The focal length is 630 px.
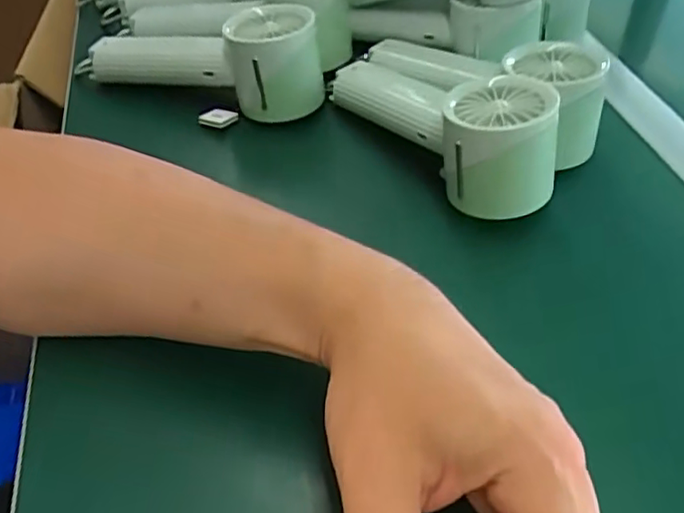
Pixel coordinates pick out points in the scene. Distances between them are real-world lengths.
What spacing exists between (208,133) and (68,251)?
0.203 meters

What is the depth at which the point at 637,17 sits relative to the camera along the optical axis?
103.2 cm

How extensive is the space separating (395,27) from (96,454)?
13.85 inches

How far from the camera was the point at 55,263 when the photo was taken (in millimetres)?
271

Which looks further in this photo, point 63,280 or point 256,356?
point 256,356

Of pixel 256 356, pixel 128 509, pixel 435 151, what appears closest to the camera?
pixel 128 509

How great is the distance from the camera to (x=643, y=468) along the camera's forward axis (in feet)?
1.379

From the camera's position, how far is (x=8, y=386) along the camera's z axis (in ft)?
2.575

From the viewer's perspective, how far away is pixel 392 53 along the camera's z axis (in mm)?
464

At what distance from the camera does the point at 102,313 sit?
28.0cm

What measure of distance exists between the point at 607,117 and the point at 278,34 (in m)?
0.213

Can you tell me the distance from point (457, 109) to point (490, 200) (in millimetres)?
54

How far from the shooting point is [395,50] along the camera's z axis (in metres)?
0.467

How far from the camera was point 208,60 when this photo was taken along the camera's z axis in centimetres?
43.6

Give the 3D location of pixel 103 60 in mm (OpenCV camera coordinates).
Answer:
(-185, -152, 486)

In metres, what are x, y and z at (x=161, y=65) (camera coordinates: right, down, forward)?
(-0.136, -0.144, 0.472)

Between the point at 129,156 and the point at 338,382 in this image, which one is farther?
the point at 129,156

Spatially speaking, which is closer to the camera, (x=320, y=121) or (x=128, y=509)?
(x=128, y=509)

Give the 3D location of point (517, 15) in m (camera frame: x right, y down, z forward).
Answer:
(0.119, -0.163, 0.424)

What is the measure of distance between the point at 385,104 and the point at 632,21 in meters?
0.785

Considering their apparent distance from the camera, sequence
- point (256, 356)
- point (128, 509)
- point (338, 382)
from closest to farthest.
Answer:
point (338, 382) < point (128, 509) < point (256, 356)

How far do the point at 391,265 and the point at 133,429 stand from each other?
144 millimetres

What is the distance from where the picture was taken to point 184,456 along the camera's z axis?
28.4 centimetres
